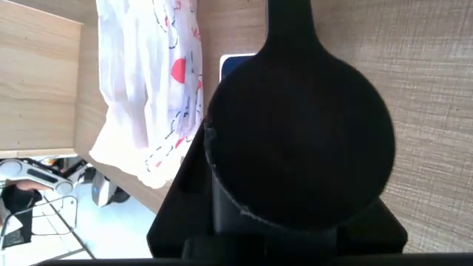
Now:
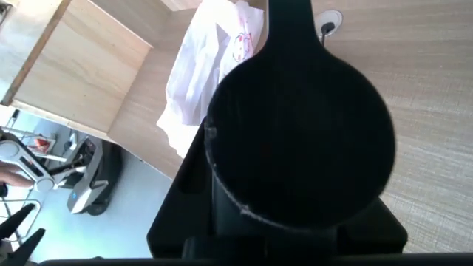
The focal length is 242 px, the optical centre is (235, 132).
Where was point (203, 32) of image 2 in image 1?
out of view
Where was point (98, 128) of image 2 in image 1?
[59, 147]
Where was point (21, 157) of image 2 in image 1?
[28, 171]
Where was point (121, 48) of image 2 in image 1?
[39, 39]
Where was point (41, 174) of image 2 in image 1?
[56, 180]
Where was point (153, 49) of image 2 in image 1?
[83, 26]
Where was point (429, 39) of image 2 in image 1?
out of view
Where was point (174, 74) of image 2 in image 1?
[102, 65]
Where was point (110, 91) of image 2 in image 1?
[53, 99]
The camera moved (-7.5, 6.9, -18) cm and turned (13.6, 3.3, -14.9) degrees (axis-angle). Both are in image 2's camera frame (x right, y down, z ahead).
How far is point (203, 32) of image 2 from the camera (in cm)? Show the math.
Same point in image 1: out of view, so can't triangulate
Estimated depth ≈ 59.9 cm
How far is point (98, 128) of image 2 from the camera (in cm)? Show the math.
Same point in image 1: (59, 147)
Lens distortion: small
Corrected for the turn = (59, 147) rotated by (-13.6, -3.3, 14.9) degrees = (27, 156)
Disparity in x = 27 - 98 = -71 px
Pixels from centre = 27 - 235 = -208 px
Depth = (focal length · move right - pixels from centre · move ahead) / disparity = (242 · (-7.5) - (-208) · (-18)) / (-71) = (-1815 - 3744) / (-71) = -5559 / (-71) = 78.3 cm
